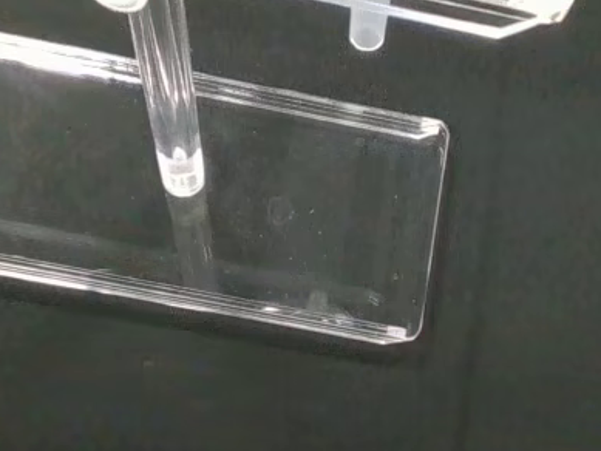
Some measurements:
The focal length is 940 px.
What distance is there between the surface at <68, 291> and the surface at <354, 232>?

Straight line: 10.8 centimeters.

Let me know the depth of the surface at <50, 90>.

The surface at <50, 90> sits about 38.5 centimeters away.

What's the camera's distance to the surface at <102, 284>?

I'd estimate 35.2 centimeters.

